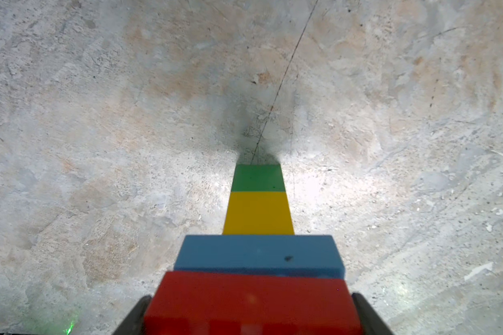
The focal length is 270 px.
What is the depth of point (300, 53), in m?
0.166
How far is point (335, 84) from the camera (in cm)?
17.1
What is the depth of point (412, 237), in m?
0.201
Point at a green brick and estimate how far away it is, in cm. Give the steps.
Location: (254, 177)
Endpoints: (233, 178), (282, 178)
Span in pixels = 282 - 233 = 49 px
Physical span ~ 3.1 cm
Depth = focal length * physical span / span in pixels = 270 * 3.1 / 49 = 17.1 cm
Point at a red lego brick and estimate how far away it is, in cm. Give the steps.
Location: (236, 330)
Endpoints: (146, 329), (361, 329)
Span in pixels = 361 - 146 = 215 px
Physical span ~ 6.2 cm
Depth = focal length * physical span / span in pixels = 270 * 6.2 / 215 = 7.8 cm
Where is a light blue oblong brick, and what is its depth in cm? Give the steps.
Location: (292, 255)
Endpoints: (180, 249), (340, 257)
Span in pixels = sqrt((340 - 180)**2 + (257 - 249)**2) = 160 px
Physical span ~ 6.2 cm
Depth = focal length * physical span / span in pixels = 270 * 6.2 / 160 = 10.5 cm
